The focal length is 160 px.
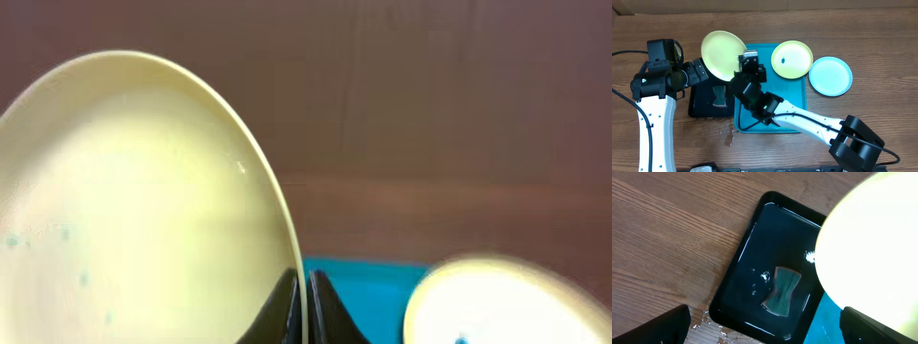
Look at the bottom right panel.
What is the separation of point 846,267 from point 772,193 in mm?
195

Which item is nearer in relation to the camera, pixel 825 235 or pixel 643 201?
pixel 825 235

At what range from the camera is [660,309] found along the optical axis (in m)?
0.306

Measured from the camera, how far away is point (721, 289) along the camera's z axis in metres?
0.305

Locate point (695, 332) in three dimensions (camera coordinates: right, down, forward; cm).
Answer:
(-14.0, 14.8, 31.0)

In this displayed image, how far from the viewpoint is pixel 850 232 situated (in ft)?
0.549

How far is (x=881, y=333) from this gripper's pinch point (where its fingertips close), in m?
0.058

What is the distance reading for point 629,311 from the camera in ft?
0.989

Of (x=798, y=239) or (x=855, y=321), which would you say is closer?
(x=855, y=321)

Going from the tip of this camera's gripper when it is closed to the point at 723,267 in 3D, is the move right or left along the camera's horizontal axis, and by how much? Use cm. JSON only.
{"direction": "left", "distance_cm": 8.5}

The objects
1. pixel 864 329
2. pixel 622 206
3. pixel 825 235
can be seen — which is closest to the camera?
pixel 864 329

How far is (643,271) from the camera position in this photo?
30.7cm

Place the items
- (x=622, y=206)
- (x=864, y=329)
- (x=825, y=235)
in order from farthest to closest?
(x=622, y=206) → (x=825, y=235) → (x=864, y=329)

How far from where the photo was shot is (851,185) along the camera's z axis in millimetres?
354

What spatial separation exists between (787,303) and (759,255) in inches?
4.38

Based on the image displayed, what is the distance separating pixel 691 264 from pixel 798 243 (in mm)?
225

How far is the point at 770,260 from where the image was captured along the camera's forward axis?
32.7 centimetres

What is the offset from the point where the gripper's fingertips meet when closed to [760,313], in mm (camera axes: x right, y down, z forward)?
(-9, 81, 224)

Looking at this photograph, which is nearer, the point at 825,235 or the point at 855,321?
the point at 855,321

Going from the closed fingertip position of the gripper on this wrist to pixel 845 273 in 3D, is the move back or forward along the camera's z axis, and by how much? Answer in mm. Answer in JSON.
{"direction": "forward", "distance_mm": 98}

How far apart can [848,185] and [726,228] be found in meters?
0.292

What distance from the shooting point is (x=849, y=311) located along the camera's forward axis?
0.087 meters

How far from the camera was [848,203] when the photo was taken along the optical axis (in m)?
0.149

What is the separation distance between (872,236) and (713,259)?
27.2 centimetres

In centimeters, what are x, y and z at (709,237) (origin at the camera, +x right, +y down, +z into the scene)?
(-11.6, -4.4, 32.2)

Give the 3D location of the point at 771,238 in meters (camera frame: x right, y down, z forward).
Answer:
(0.014, -0.043, 0.329)

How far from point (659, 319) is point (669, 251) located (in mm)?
286
